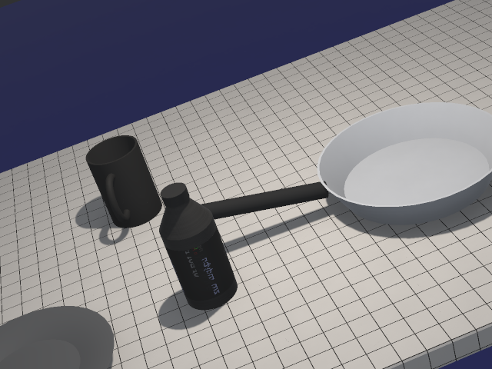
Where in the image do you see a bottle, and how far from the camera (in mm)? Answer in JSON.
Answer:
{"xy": [195, 250], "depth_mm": 953}

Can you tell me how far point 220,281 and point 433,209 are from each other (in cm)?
26.2

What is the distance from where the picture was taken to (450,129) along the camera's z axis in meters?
1.151

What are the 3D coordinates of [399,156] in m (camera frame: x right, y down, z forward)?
(0.207, -0.038, 1.152)

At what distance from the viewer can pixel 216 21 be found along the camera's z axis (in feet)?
13.026

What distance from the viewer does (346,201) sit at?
103.3 centimetres

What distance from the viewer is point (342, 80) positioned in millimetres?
1397

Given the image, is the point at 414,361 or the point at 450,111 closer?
the point at 414,361

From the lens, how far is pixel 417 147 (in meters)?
1.159

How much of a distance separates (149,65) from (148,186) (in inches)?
103.19

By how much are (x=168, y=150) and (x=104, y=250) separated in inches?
9.93

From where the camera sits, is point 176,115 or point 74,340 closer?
point 74,340

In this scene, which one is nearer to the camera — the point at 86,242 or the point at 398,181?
the point at 398,181

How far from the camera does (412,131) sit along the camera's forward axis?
1.177 m

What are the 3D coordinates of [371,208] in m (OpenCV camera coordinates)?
(0.149, 0.029, 1.010)

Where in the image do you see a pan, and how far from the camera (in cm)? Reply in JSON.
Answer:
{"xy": [395, 167], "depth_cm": 113.3}

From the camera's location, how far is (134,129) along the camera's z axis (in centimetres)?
145.5

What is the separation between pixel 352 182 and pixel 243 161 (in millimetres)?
200

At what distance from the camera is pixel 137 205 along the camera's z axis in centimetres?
117.9
